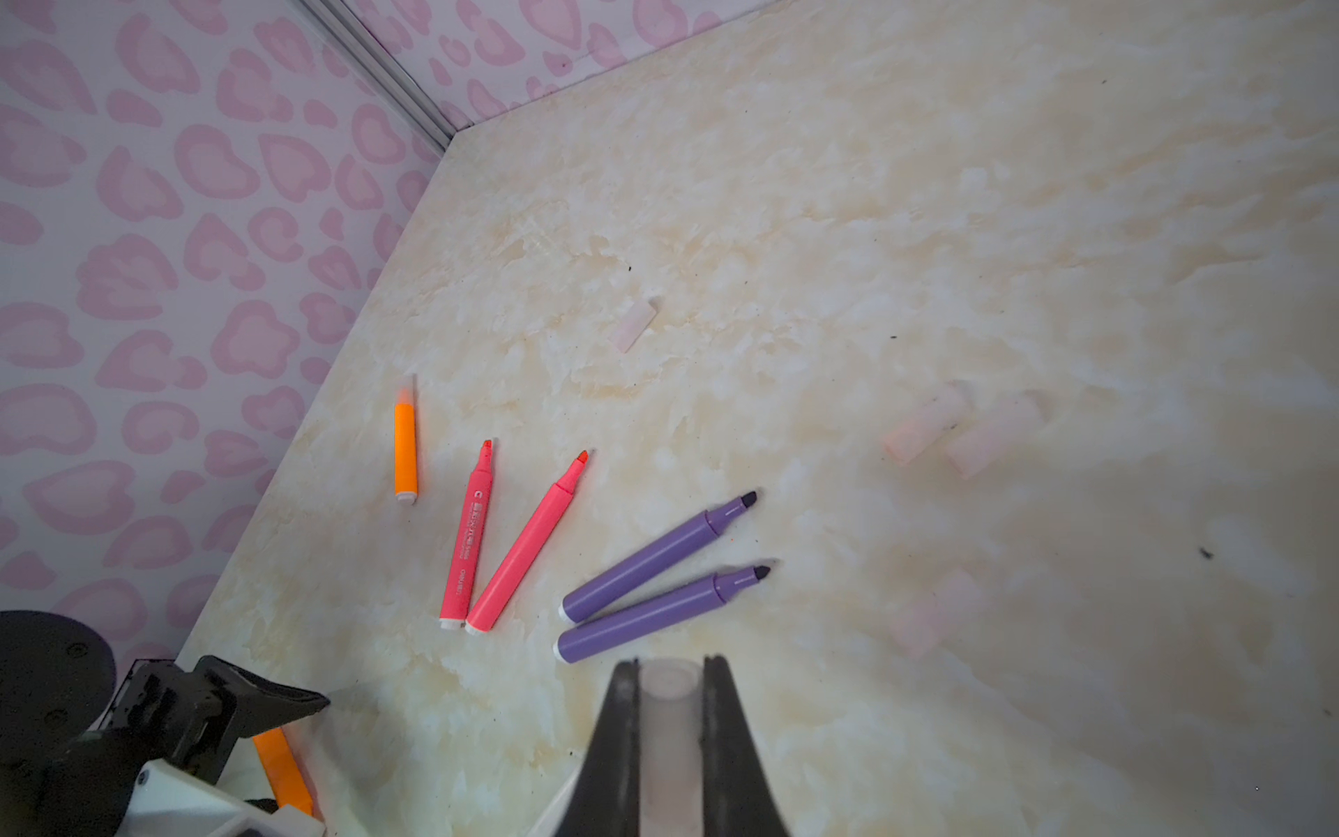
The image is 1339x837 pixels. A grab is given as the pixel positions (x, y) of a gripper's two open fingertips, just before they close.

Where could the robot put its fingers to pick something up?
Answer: [[516, 527], [553, 568]]

